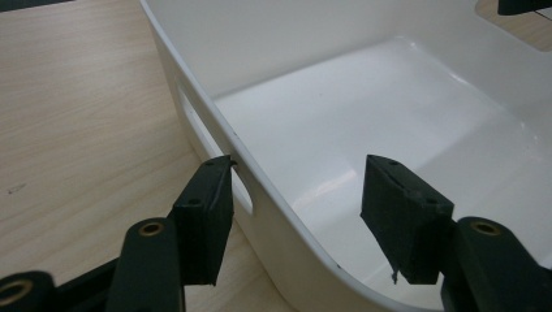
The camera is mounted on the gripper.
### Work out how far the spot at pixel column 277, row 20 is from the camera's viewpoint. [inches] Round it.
9 inches from the camera.

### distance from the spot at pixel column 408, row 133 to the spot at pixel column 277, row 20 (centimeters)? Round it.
They're about 14 centimeters apart.

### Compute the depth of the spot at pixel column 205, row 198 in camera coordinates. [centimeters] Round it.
Close to 7 centimeters.

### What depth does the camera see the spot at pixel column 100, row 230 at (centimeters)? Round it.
About 16 centimeters.

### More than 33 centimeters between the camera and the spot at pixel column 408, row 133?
no

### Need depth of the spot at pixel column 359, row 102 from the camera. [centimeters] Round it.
Roughly 24 centimeters.

